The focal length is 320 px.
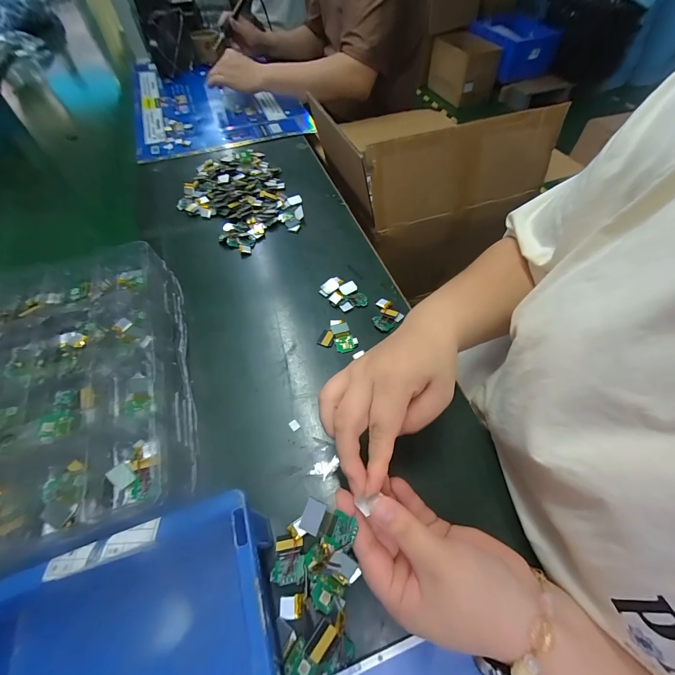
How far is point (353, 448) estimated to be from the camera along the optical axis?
0.715 ft

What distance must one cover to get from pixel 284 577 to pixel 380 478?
0.361 ft

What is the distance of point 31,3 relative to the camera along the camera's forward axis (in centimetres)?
123.8

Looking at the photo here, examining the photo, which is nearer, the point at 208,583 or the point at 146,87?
the point at 208,583

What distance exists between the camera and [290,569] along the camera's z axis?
0.789 ft

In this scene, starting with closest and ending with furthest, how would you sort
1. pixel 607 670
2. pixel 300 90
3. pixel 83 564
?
pixel 607 670, pixel 83 564, pixel 300 90

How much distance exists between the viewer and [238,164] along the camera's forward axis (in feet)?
1.906

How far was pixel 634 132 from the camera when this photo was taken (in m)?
0.227

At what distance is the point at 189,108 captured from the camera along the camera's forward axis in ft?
2.506

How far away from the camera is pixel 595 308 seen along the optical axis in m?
0.206

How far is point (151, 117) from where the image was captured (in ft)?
2.445

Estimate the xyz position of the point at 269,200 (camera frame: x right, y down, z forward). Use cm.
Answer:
(-11.5, -23.3, 53.9)

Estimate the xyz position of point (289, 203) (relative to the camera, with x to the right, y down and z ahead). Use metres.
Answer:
(-0.083, -0.229, 0.542)

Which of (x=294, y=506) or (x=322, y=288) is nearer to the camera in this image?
(x=294, y=506)

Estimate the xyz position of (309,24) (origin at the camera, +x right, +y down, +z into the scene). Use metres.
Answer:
(-0.087, -0.964, 0.980)

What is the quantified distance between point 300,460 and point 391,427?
12.6 cm

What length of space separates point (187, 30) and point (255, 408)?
1.101 m

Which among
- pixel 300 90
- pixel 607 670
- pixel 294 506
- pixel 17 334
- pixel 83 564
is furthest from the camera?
pixel 300 90

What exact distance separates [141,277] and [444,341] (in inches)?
13.37

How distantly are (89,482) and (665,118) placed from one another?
49.2 cm

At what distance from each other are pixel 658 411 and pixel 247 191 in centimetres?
56.9

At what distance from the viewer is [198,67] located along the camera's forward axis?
918 mm

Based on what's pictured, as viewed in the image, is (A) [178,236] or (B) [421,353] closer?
(B) [421,353]
